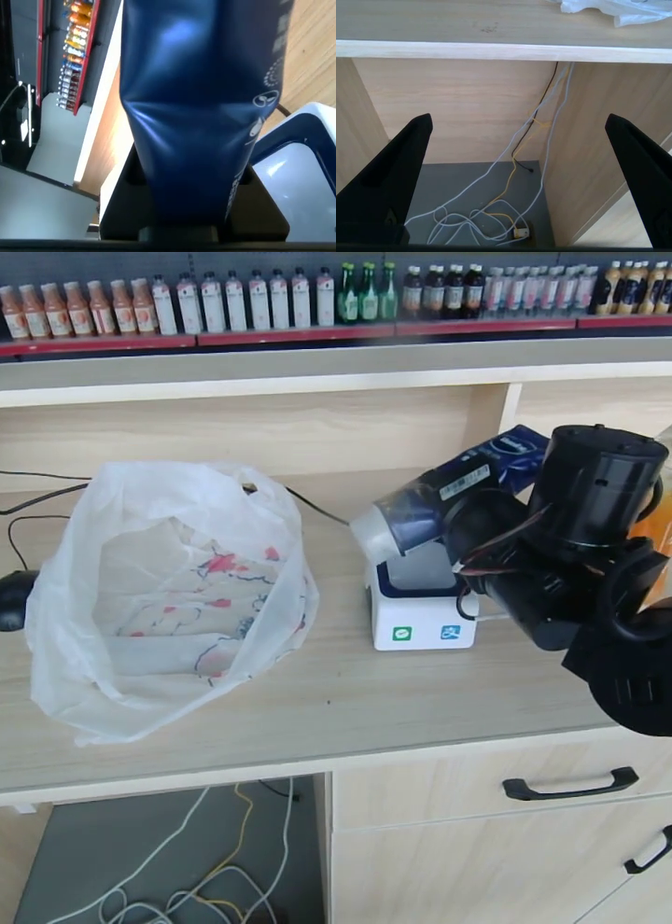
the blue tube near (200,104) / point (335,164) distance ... 9 cm
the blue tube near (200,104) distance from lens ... 5 cm
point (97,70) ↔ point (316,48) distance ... 221 cm
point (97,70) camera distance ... 221 cm
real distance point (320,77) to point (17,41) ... 249 cm
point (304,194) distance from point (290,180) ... 1 cm
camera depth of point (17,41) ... 206 cm
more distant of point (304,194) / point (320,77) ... point (320,77)
